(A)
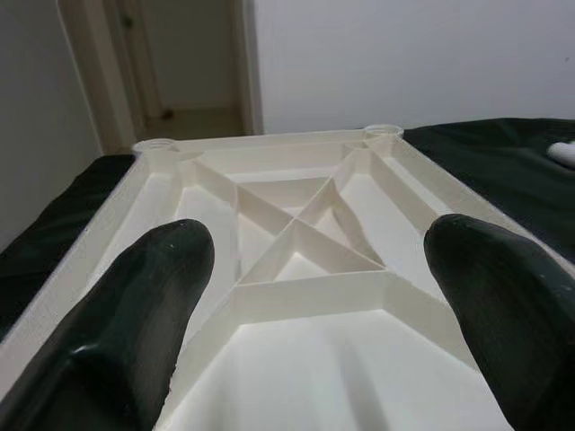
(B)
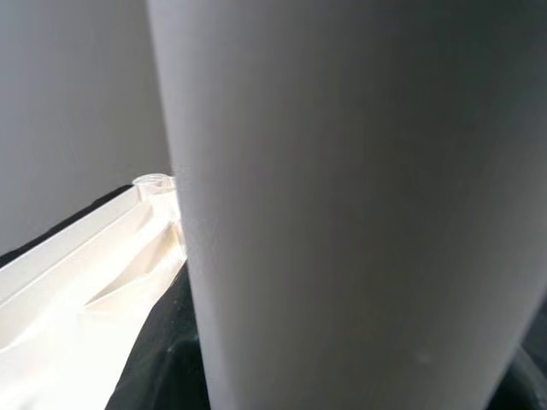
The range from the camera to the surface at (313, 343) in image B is 61 millimeters.
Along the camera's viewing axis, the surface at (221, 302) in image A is 230 millimeters out.
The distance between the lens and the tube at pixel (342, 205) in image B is 50 millimeters.
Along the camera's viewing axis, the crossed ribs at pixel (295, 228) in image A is 303 millimeters out.
